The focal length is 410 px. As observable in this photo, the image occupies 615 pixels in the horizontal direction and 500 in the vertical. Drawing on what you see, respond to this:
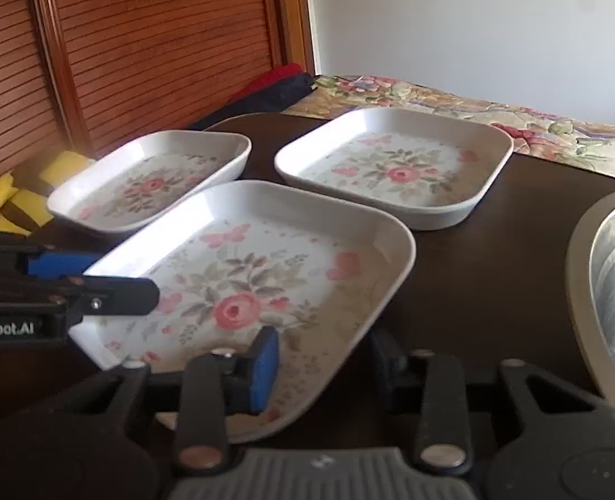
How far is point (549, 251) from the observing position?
0.630ft

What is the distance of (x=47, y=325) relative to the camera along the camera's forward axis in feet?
0.388

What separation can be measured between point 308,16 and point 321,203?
6.857ft

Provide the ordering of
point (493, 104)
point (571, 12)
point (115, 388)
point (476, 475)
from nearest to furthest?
point (476, 475) < point (115, 388) < point (493, 104) < point (571, 12)

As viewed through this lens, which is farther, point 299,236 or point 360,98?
point 360,98

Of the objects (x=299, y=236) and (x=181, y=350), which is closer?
(x=181, y=350)

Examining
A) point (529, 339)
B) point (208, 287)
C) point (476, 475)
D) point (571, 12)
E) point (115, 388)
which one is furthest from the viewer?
point (571, 12)

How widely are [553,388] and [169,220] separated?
0.196 m

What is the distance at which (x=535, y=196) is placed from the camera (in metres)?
0.235

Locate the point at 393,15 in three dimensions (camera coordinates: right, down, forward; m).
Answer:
(0.412, -1.145, 1.770)

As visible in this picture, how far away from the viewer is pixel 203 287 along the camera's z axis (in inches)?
7.30

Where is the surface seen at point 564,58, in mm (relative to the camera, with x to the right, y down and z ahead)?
(1124, -844, 1427)

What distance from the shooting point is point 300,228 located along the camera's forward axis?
20.5 centimetres

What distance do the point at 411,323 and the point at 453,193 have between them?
112 millimetres

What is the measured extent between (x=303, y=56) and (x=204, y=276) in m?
2.123

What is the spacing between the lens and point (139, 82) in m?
0.818

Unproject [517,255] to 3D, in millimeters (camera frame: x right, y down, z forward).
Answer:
(107, 3, 193)

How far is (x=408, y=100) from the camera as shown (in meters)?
1.164

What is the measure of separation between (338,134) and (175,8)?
77.9cm

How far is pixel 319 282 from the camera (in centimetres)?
17.6

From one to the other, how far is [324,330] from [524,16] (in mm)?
1899

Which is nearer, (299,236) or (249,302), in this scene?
(249,302)

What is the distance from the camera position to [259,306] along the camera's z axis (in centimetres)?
17.1
